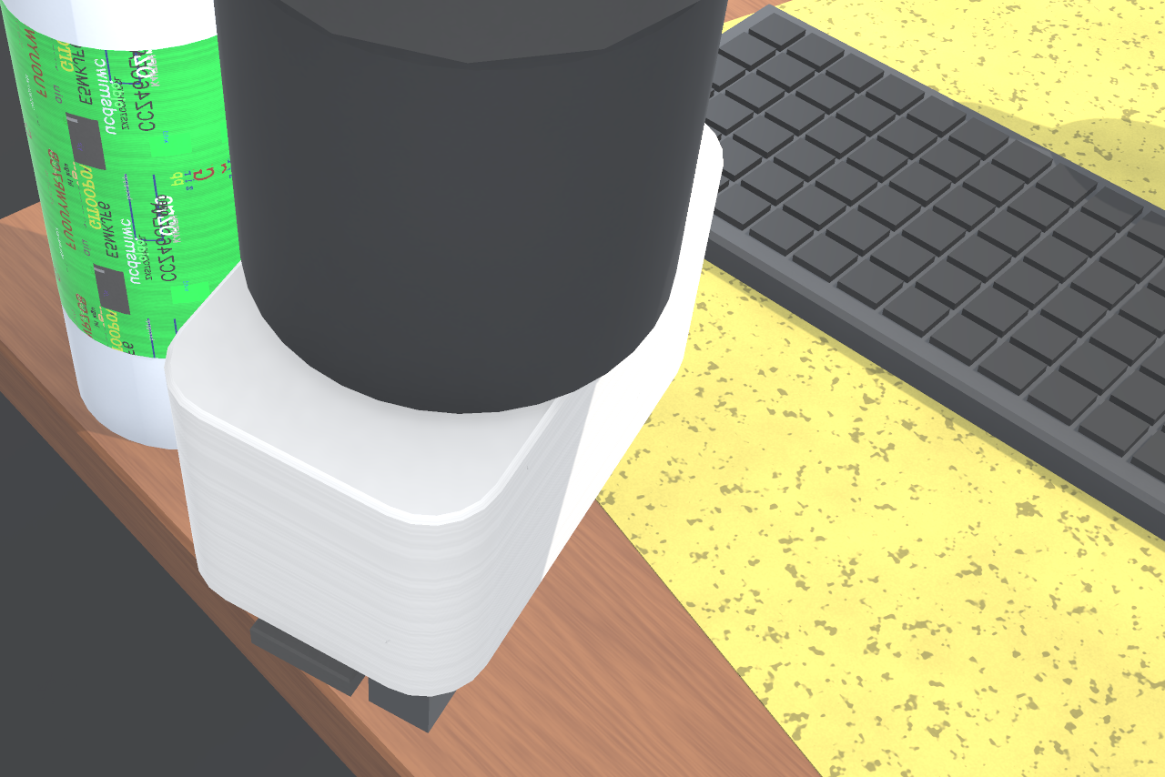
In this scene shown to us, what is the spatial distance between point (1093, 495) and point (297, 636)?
333 mm

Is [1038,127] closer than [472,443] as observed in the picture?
No

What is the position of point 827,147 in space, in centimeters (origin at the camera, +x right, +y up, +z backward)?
(9.0, 8.8, -67.7)

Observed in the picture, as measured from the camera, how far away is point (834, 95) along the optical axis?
2.291 feet

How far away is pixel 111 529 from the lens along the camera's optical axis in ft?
3.009

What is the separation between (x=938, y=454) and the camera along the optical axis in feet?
1.946

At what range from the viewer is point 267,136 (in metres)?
0.249

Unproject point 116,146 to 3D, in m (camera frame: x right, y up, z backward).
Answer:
(-0.125, 0.065, -0.494)

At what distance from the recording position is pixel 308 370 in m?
0.287

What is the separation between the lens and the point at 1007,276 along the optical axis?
2.068 feet

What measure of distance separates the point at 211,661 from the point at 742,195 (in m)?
0.521

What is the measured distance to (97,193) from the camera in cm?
50.8

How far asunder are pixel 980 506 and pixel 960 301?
0.259 feet

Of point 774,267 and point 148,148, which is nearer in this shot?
point 148,148

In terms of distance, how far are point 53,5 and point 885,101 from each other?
1.112ft

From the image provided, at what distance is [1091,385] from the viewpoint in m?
0.596

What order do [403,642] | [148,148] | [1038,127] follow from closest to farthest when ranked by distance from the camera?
[403,642], [148,148], [1038,127]

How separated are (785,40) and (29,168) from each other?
12.16 inches

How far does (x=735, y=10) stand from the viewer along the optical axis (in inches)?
30.19

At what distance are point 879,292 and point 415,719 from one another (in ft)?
0.913

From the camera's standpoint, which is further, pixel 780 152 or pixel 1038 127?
pixel 1038 127

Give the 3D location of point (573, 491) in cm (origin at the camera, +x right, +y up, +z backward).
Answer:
(-0.2, -1.8, -32.5)

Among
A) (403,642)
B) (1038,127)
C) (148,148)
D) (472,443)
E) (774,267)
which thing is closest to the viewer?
(472,443)
